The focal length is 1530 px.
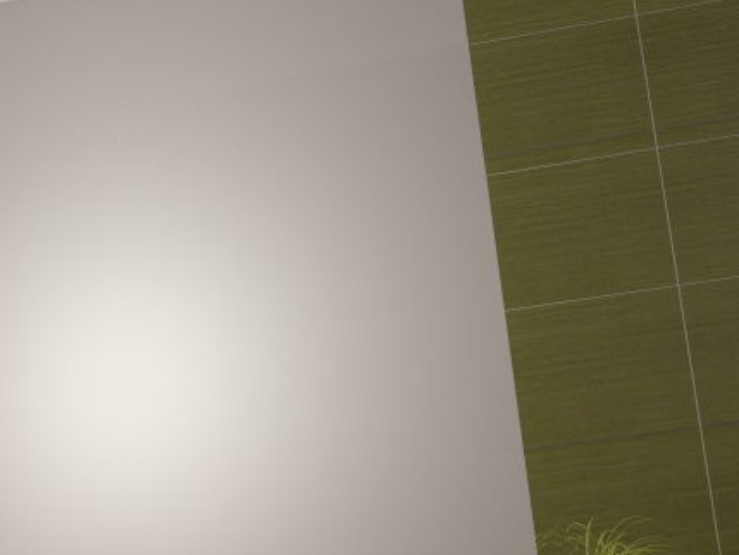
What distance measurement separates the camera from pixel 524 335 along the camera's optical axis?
4.55 meters

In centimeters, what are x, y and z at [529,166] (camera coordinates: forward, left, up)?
(460, -49, 34)

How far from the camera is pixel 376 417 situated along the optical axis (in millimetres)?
4629

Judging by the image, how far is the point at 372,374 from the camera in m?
4.65

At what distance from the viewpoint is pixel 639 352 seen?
4468 mm

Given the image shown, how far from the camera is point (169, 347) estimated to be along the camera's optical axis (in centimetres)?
481

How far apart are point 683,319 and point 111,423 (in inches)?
70.6

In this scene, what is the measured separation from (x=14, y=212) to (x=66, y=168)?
0.73ft

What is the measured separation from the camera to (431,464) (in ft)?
15.0

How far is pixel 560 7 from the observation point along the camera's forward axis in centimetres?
462

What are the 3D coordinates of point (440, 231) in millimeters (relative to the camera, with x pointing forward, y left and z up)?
(4641, -215, 140)

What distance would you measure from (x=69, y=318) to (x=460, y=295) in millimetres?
1261

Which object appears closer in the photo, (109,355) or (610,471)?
(610,471)

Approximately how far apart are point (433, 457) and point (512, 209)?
78cm

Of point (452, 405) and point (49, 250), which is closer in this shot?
point (452, 405)

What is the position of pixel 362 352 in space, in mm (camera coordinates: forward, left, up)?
(4662, 20, -227)

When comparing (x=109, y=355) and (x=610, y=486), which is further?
(x=109, y=355)

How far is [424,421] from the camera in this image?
4594 millimetres

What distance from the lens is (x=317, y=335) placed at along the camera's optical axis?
4697mm

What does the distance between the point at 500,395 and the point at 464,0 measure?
122cm

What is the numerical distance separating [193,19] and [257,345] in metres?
1.07
